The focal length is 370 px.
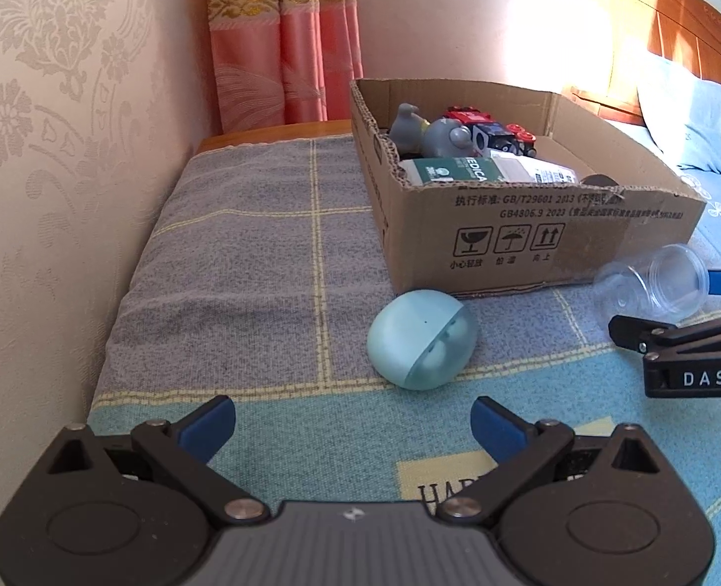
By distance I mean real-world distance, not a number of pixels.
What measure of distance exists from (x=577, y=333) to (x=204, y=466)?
21.3 centimetres

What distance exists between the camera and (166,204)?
300 millimetres

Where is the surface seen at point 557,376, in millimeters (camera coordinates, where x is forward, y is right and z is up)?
(180, 108, -45)

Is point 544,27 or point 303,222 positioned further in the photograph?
point 544,27

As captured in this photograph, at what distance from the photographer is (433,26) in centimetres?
85.6

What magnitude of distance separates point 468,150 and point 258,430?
0.243 m

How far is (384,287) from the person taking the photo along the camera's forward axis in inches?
8.70

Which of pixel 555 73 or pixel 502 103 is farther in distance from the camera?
pixel 555 73

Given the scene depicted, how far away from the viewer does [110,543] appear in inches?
1.56

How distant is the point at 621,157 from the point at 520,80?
3.153 feet

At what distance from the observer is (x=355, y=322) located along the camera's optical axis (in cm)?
20.7

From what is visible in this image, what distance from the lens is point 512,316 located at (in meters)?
0.208

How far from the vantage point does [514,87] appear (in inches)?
13.84

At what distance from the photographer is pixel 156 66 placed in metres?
0.288

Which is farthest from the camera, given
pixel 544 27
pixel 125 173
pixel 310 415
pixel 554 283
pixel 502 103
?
pixel 544 27

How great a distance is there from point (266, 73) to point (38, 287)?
16.40 inches

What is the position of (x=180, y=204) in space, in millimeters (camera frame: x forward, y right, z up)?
(294, -158, 80)

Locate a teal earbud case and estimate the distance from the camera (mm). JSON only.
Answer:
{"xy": [420, 339], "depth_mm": 172}
